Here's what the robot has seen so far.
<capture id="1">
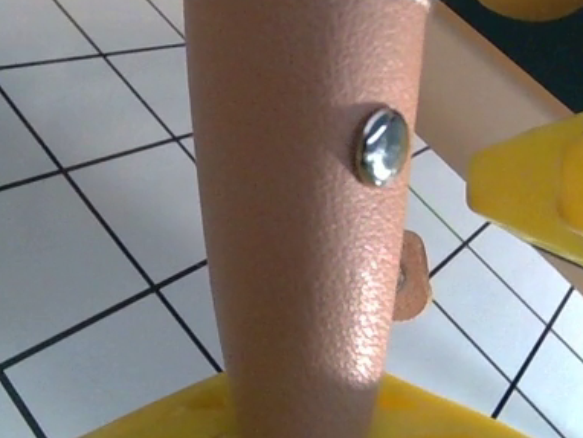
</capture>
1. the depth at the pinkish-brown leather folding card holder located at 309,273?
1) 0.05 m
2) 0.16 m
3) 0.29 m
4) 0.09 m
1
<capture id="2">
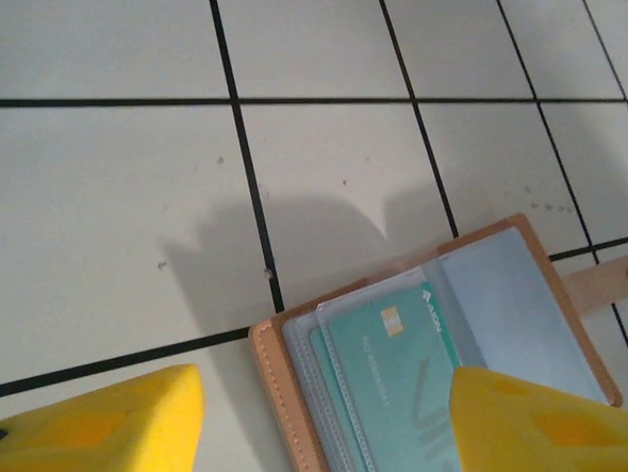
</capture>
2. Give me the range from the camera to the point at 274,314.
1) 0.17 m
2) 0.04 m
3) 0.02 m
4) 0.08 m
1
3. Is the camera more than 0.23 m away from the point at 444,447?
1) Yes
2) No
2
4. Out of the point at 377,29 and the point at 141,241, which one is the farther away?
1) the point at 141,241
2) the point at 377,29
2
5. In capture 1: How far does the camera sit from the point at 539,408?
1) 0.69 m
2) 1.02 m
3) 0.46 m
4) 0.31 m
3
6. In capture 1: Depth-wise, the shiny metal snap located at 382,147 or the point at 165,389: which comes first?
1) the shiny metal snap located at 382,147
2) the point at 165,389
1
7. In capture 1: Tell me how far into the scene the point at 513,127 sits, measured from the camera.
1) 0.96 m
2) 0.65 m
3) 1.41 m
2
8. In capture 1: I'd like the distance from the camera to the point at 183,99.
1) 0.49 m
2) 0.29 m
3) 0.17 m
1
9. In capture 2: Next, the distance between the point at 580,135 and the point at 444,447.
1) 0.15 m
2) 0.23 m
2
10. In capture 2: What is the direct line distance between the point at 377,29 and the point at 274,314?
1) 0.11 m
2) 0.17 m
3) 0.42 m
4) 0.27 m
2
